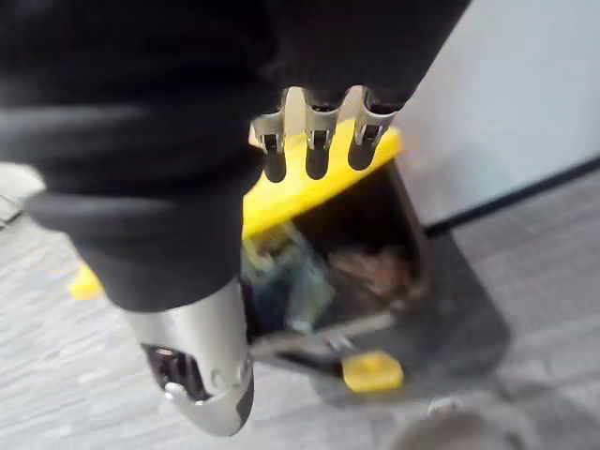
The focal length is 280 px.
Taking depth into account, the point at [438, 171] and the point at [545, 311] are 13 inches apart.
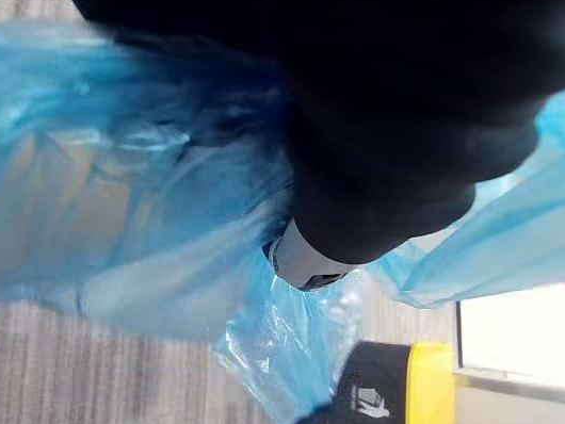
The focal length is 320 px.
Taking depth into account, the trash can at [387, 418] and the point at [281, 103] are 38 inches apart.
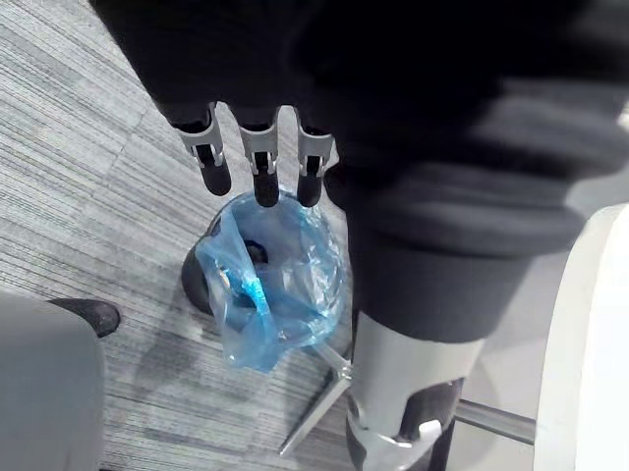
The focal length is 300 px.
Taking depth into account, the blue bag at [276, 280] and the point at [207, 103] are 18 inches apart.
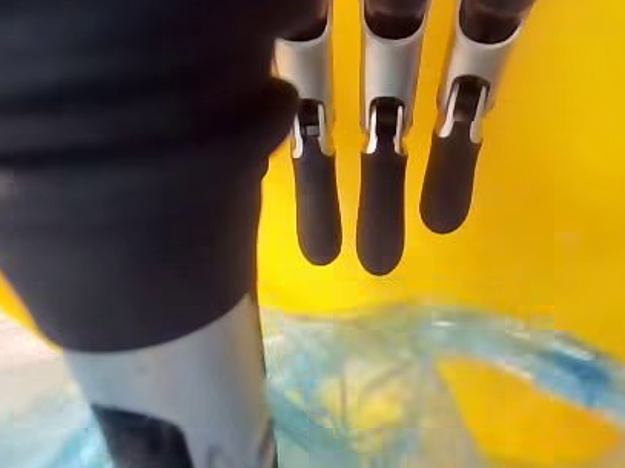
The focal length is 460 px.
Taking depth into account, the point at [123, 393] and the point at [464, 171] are 4 inches apart.
